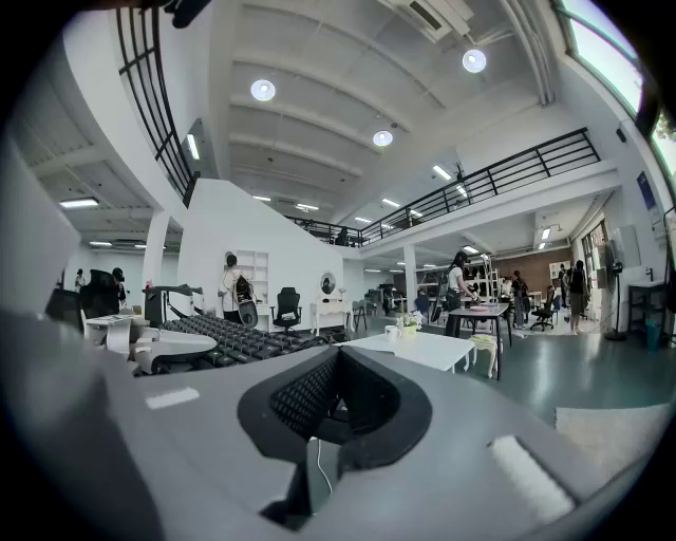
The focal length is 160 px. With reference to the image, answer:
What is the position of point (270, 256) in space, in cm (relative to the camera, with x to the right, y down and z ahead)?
(-158.3, -26.8, 343.4)

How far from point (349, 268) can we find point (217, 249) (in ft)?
15.856

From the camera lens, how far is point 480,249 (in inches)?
179.10

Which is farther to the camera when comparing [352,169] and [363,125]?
[352,169]

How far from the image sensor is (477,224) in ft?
8.980

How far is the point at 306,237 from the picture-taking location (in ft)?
13.033

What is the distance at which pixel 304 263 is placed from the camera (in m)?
3.844

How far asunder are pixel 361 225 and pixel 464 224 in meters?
6.619

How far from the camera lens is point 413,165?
15.090ft

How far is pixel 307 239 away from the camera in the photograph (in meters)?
3.983

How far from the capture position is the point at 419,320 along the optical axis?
945 millimetres

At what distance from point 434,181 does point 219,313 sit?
8007 mm

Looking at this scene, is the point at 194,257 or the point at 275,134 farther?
the point at 275,134

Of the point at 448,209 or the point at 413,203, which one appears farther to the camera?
the point at 413,203

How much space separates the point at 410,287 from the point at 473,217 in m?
2.435

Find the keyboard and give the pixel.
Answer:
(238, 339)

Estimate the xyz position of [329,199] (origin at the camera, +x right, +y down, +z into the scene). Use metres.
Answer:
(-0.612, -3.613, 7.944)

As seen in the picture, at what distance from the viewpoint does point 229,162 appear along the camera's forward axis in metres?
4.704
